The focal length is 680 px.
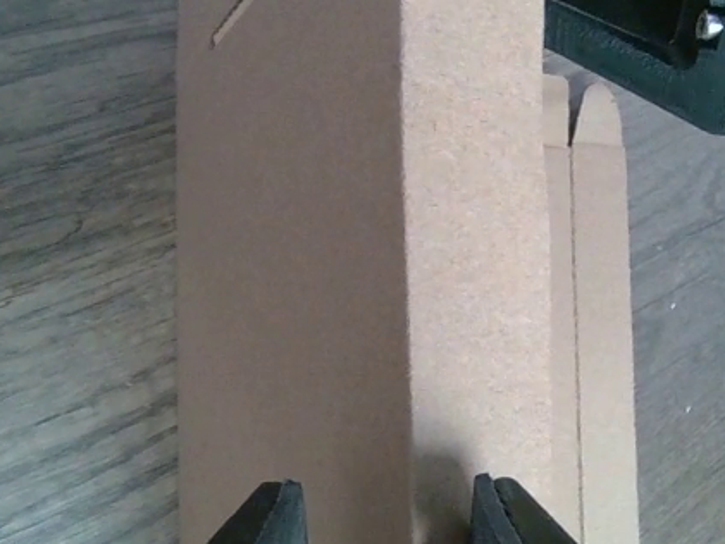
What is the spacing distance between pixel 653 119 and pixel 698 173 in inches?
1.50

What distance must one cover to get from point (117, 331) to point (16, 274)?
0.102 ft

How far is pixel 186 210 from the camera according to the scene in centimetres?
19.6

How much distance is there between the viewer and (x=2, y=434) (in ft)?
0.598

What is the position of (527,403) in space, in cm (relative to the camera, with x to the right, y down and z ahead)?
(2.5, 2.0, 10.3)

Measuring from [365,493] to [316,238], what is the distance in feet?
0.144

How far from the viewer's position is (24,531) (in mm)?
183

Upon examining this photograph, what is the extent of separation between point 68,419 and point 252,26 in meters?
0.119

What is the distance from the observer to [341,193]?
0.111m

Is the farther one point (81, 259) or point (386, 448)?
point (81, 259)

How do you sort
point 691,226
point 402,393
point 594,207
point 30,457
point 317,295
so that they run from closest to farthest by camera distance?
point 402,393
point 317,295
point 30,457
point 594,207
point 691,226

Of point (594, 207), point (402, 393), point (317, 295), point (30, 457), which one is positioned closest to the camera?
point (402, 393)

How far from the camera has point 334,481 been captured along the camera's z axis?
11.2 centimetres

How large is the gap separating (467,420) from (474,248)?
2.5 centimetres

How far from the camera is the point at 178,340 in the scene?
0.204 meters

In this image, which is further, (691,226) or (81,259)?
(691,226)

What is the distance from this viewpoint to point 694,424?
311 mm

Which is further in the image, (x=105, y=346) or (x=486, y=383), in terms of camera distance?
(x=105, y=346)

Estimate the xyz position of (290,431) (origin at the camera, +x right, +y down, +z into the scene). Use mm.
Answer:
(-14, 30, 129)

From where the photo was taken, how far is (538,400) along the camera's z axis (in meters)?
0.104

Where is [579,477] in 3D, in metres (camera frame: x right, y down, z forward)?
(0.090, 0.085, 0.276)

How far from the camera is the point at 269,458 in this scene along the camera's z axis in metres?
0.138
